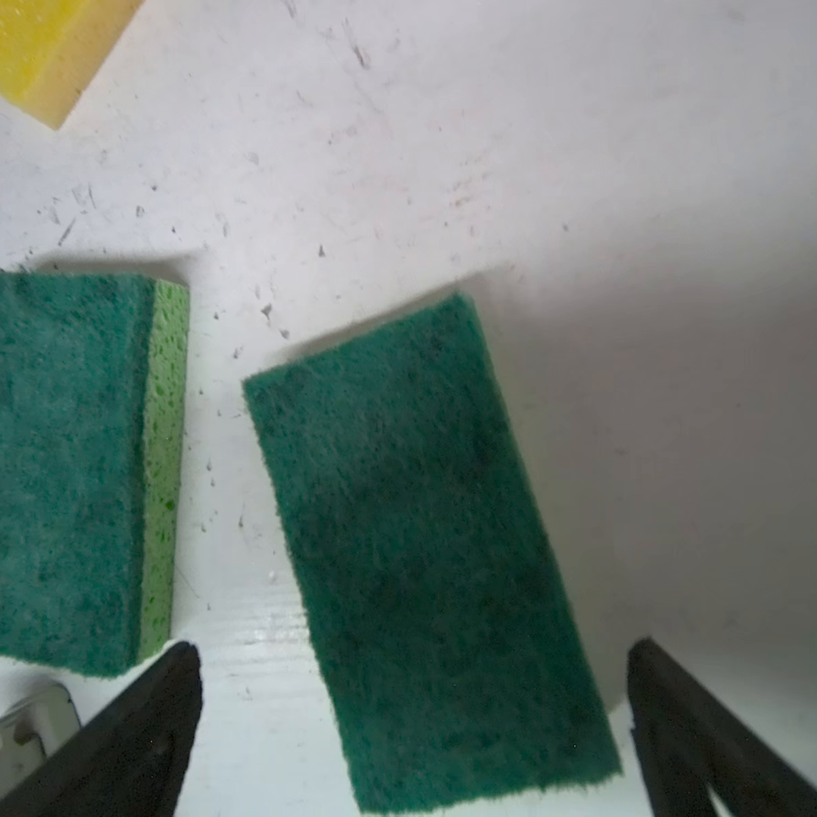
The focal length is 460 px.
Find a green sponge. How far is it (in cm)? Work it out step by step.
Position in the image: (428, 559)
Endpoints: (305, 610), (546, 532)
Apparent size = sqrt((546 - 305)^2 + (610 - 532)^2) = 253 px
Actual size ≈ 6.6 cm
Distance from the camera = focal length * actual size / apparent size = 460 * 6.6 / 253 = 12.0 cm
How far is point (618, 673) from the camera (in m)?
0.127
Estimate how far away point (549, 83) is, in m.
0.132
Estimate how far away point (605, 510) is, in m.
0.128
